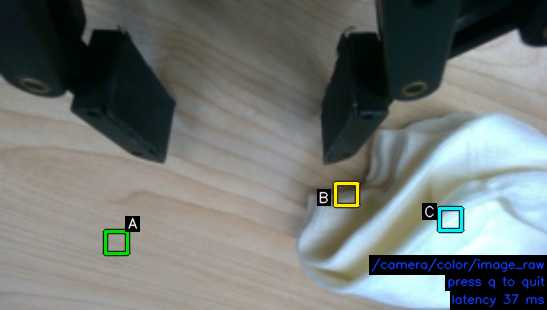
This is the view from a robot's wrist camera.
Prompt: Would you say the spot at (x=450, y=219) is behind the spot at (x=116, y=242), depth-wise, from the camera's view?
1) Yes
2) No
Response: 2

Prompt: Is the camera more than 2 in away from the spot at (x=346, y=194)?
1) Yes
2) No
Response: 1

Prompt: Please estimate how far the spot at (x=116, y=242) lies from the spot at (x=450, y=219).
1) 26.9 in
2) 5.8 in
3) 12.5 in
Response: 2

